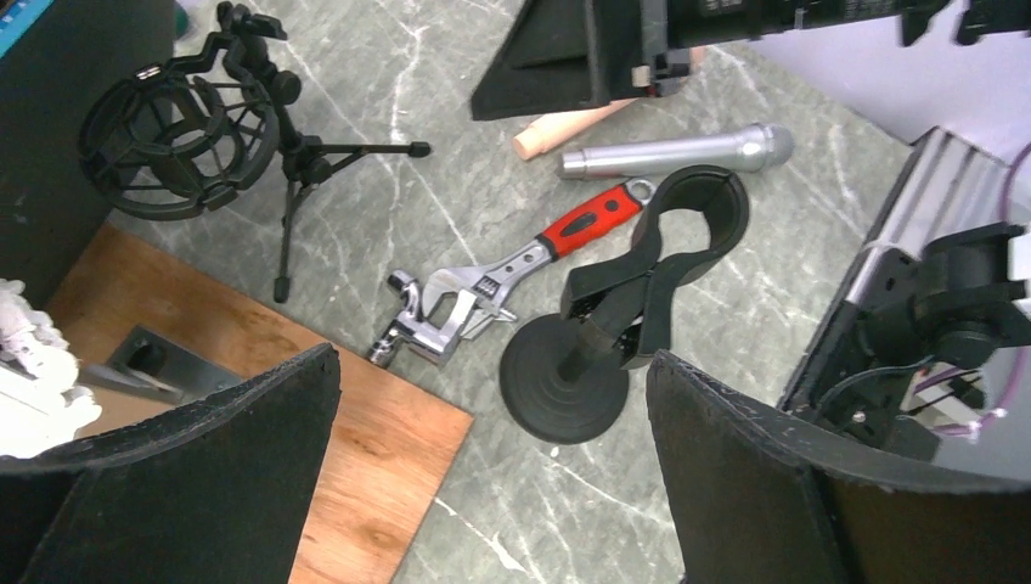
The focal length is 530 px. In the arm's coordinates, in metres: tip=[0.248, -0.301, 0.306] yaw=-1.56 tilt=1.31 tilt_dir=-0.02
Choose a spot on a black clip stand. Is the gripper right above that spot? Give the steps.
Black clip stand: at (589, 386)
Going straight down, the gripper lands at: (468, 466)
Gap right in the picture ≈ 0.096 m
Gap up in the picture ≈ 0.064 m
Picture right, in the arm's axes = (cos(yaw), sin(yaw)) = (cos(-1.56), sin(-1.56)) = (0.011, -1.000)
Picture up, in the arm's axes = (-sin(yaw), cos(yaw)) = (1.000, 0.011)
Move = gap right · picture right + gap up · picture up = 0.096 · (0.011, -1.000) + 0.064 · (1.000, 0.011) = (0.065, -0.095) m
Target = tip + move = (0.248, -0.301) + (0.065, -0.095) = (0.313, -0.396) m
Distance to move = √(0.065² + (-0.095)²) = 0.115 m
Lined up (within 0.02 m)? 0.115 ≥ 0.02, so no
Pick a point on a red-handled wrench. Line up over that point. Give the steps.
Red-handled wrench: at (607, 212)
Going straight down, the gripper lands at: (468, 466)
Gap right in the picture ≈ 0.118 m
Gap up in the picture ≈ 0.228 m
Picture right, in the arm's axes = (cos(yaw), sin(yaw)) = (cos(-1.56), sin(-1.56)) = (0.011, -1.000)
Picture up, in the arm's axes = (-sin(yaw), cos(yaw)) = (1.000, 0.011)
Move = gap right · picture right + gap up · picture up = 0.118 · (0.011, -1.000) + 0.228 · (1.000, 0.011) = (0.229, -0.115) m
Target = tip + move = (0.248, -0.301) + (0.229, -0.115) = (0.477, -0.416) m
Distance to move = √(0.229² + (-0.115)²) = 0.256 m
Lined up already (within 0.02 m)? 0.256 ≥ 0.02, so no
